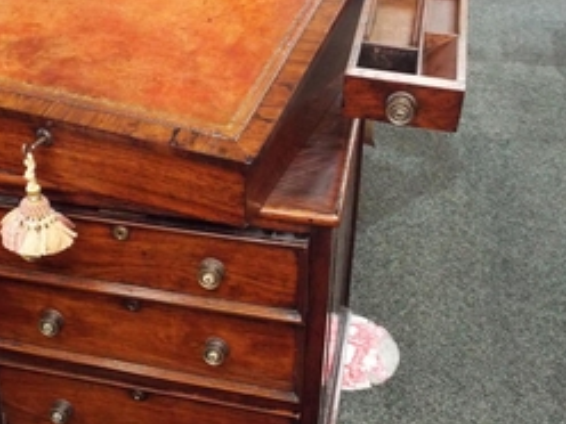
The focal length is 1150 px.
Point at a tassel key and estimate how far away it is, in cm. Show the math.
Location: (35, 219)
Edges: (37, 256), (39, 135)
Span in the image = √((39 − 37)² + (256 − 135)²) = 121 px
True span ≈ 12.3 cm
Distance = focal length × true span ÷ span in the image = 1150 × 12.3 ÷ 121 = 116.9 cm
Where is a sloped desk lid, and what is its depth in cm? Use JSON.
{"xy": [133, 58], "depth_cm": 121.5}
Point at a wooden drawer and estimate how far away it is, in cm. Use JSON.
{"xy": [149, 254], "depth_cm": 123.6}
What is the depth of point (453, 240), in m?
2.213
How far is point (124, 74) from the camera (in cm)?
119.0
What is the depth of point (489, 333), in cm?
197.2
